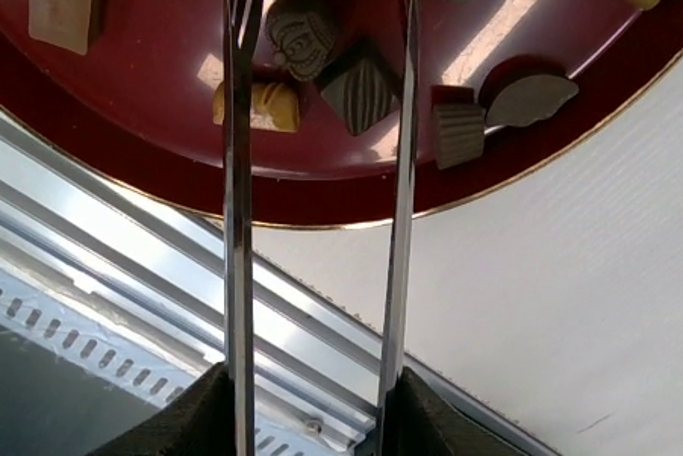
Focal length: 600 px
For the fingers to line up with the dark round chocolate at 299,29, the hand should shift 0.6 cm to the left.
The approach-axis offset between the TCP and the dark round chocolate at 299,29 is 11.8 cm.
